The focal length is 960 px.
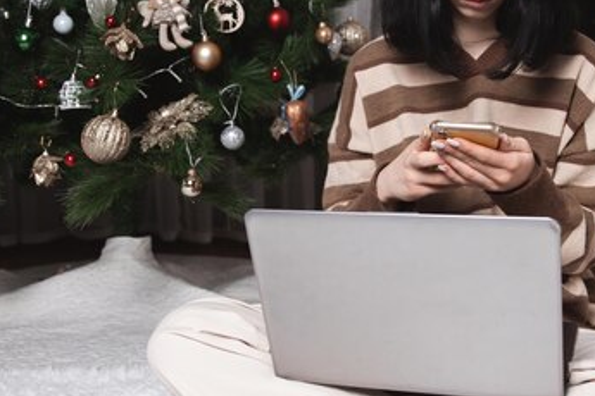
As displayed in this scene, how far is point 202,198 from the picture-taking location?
1.66 metres

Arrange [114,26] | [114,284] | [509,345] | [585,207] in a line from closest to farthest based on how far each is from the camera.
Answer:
[509,345] < [585,207] < [114,26] < [114,284]

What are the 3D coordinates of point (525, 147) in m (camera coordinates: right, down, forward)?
(0.21, -0.05, 0.88)

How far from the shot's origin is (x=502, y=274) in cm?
79

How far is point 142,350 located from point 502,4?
78 cm

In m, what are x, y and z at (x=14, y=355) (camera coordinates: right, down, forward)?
(-0.43, 0.24, 1.52)

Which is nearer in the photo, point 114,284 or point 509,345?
point 509,345

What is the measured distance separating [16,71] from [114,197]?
0.27 metres

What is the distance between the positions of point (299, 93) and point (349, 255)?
0.83 m

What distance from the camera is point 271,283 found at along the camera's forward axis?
902mm

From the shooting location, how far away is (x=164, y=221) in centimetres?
253

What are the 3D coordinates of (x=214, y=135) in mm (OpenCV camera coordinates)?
(-147, -113, 1729)

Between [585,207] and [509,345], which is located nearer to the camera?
[509,345]

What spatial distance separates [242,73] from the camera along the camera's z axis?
5.42 ft

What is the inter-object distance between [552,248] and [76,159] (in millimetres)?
1053

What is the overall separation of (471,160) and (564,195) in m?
0.18

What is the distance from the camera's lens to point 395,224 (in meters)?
0.81

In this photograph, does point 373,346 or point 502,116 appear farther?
point 502,116

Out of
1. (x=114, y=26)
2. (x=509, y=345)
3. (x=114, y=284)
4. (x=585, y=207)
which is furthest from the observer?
(x=114, y=284)

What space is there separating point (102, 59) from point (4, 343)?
0.48 metres

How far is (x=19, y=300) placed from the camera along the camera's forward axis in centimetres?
177

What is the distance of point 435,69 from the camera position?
46.2 inches

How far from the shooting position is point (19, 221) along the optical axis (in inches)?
98.3
